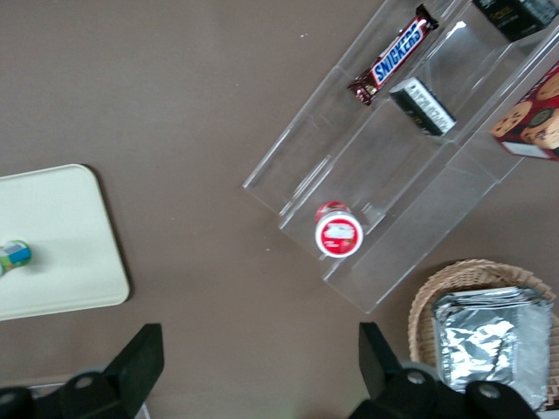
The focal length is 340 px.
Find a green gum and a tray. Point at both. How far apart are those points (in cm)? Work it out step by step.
Green gum: at (14, 255), depth ≈ 58.9 cm
Tray: at (62, 261), depth ≈ 61.9 cm
Gap in the image plane ≈ 6.7 cm
Depth gap = 61.9 − 58.9 = 3.0 cm
Total distance = √(gap in the image plane² + depth gap²) = √(6.7² + 3.0²) = 7.3 cm
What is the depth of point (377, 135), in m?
0.532
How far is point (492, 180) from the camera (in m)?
0.400
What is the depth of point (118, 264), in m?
0.613
